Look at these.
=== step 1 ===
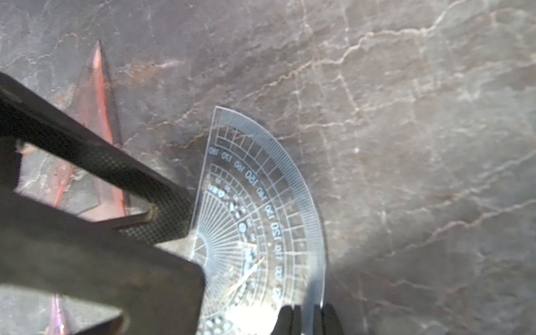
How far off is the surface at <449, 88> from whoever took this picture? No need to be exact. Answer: 0.08 m
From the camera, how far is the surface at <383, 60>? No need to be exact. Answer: 0.09 m
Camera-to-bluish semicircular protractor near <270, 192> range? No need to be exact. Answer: 0.11 m
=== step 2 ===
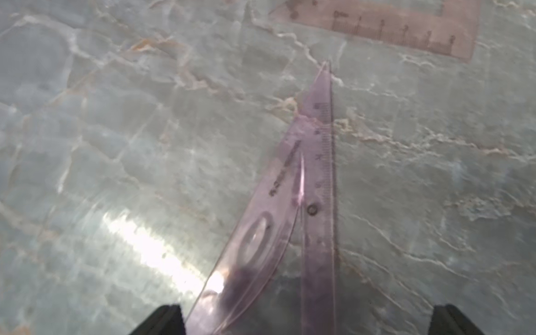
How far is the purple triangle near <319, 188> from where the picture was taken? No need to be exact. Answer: 0.12 m
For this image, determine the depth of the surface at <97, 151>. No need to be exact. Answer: 0.14 m
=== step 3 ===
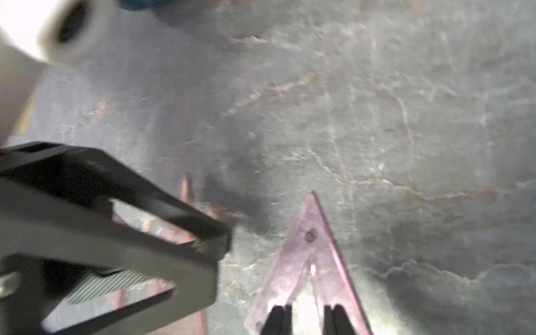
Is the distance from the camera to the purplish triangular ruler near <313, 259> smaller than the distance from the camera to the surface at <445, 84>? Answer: no
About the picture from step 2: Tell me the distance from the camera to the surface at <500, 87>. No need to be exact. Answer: 0.12 m
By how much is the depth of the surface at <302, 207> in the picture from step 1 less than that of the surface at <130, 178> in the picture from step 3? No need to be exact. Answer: 0.05 m
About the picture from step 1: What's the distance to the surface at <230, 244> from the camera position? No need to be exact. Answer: 0.12 m
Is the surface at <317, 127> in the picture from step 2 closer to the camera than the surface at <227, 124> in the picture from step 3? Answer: yes
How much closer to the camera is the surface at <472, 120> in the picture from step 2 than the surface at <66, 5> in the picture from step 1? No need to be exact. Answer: 0.05 m
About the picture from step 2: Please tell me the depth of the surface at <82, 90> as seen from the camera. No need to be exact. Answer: 0.14 m
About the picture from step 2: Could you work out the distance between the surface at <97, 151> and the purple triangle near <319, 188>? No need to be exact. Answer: 0.09 m
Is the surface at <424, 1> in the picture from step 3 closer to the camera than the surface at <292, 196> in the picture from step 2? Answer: yes
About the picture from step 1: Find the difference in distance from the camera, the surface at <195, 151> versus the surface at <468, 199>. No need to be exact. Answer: 0.05 m
